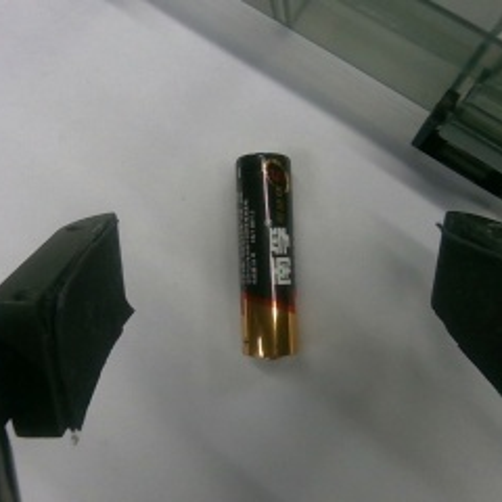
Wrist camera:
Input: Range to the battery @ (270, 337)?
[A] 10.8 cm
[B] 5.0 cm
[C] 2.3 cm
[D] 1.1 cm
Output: [A] 10.8 cm
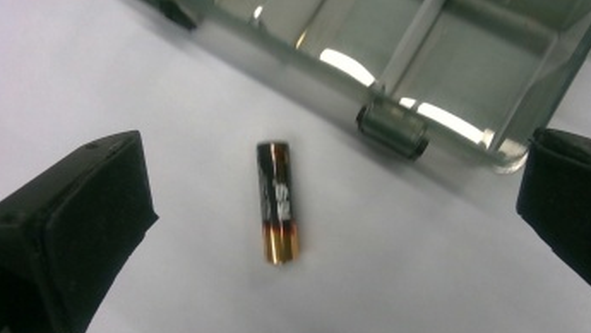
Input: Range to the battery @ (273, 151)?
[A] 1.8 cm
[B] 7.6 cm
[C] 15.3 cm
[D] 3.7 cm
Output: [C] 15.3 cm
